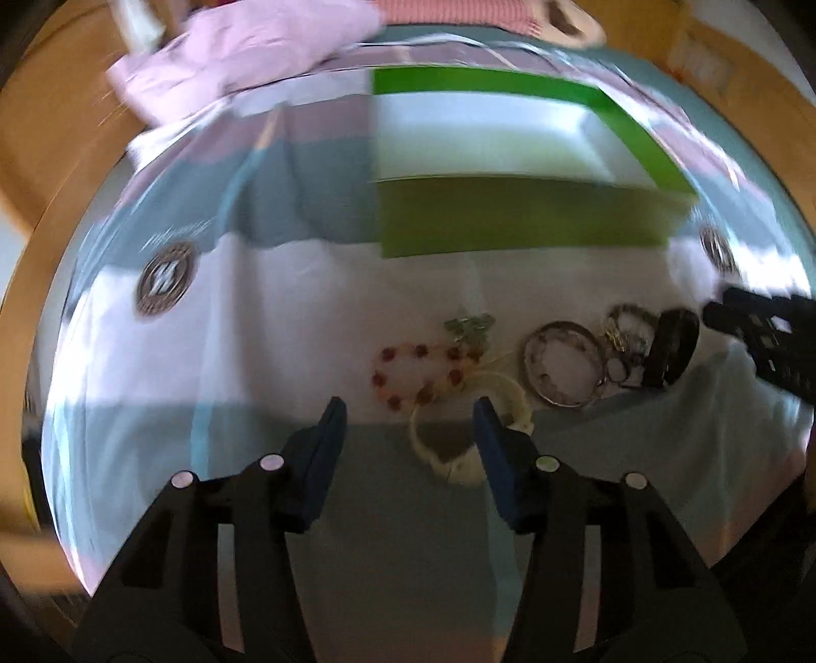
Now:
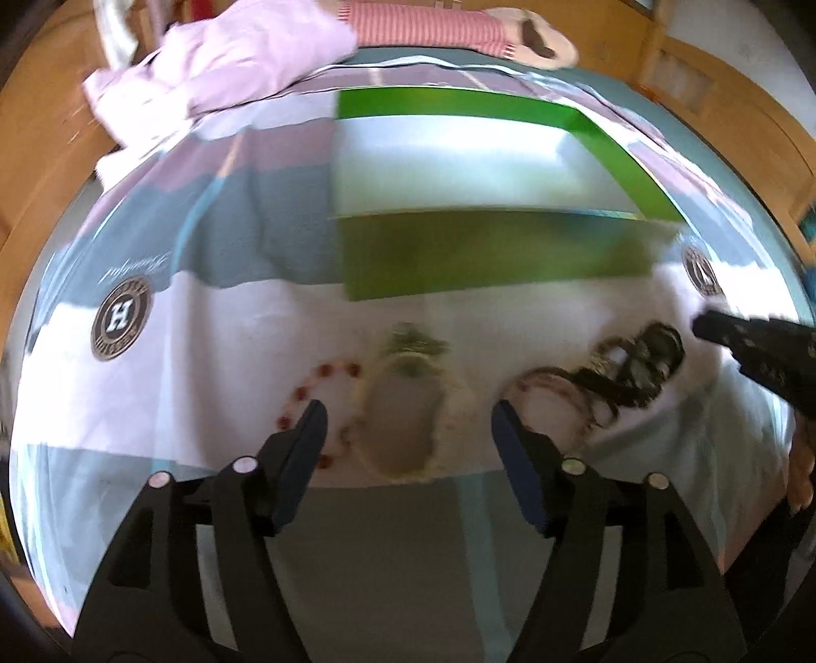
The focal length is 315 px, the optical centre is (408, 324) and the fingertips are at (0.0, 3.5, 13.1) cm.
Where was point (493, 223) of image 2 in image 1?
[520, 190]
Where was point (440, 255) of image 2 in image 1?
[470, 219]
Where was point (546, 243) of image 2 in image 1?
[568, 211]
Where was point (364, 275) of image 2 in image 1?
[400, 234]
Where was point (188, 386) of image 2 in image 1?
[235, 335]
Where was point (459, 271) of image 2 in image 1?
[486, 234]
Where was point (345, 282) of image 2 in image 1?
[382, 241]
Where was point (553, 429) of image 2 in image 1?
[569, 382]
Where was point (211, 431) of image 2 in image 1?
[257, 373]
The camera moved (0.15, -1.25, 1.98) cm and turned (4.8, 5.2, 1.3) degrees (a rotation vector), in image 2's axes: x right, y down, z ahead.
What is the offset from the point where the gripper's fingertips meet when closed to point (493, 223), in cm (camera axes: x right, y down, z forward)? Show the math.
Match in image 1: (520, 190)
Lens distortion: too large to triangulate
Depth: about 15.6 cm
Right of the camera: about 4.5 cm
Down from the camera: about -5.3 cm
From the fingertips = (right, down, depth) - fingertips = (4.5, -5.3, 15.6) - (0.0, 3.5, 13.1) = (4.5, -8.8, 2.5) cm
Between the fingers? no
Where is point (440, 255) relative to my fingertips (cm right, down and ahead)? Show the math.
Match in image 1: (470, 219)
Lens distortion: small
Corrected for the turn = (470, 219) rotated by (-4.8, -5.2, -1.3) degrees = (438, 248)
Disparity in y = 248 - 255 = -7 px, too small to triangulate
Depth: about 17.3 cm
Right of the camera = (x - centre x) * depth / focal length = (440 - 408) * 17.3 / 315 = 1.8 cm
Down from the camera = (y - centre y) * depth / focal length = (255 - 324) * 17.3 / 315 = -3.8 cm
From the fingertips = (right, down, depth) - fingertips = (1.8, -3.8, 17.3) - (0.0, 3.5, 13.1) = (1.8, -7.3, 4.2) cm
Between the fingers? no
